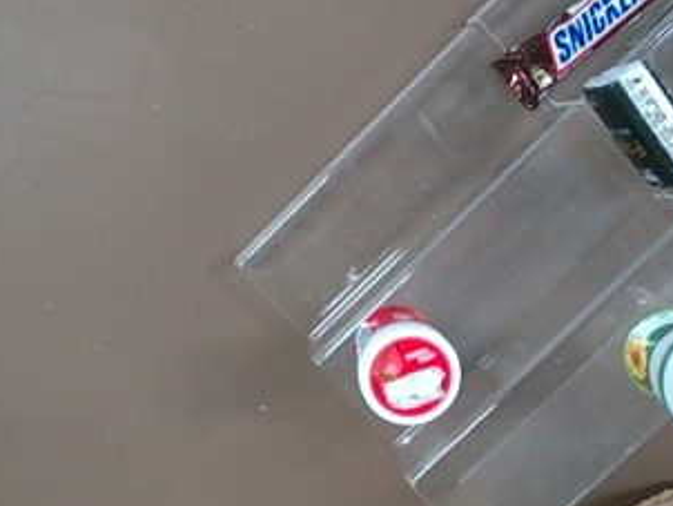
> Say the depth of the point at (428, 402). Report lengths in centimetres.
43.5 centimetres
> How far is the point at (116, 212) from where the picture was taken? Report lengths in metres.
0.602 metres
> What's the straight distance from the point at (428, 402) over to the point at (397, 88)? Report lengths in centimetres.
24.3 centimetres
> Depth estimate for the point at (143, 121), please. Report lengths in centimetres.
59.5 centimetres
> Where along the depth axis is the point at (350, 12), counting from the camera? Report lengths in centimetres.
58.9 centimetres
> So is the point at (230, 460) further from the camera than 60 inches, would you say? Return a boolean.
false
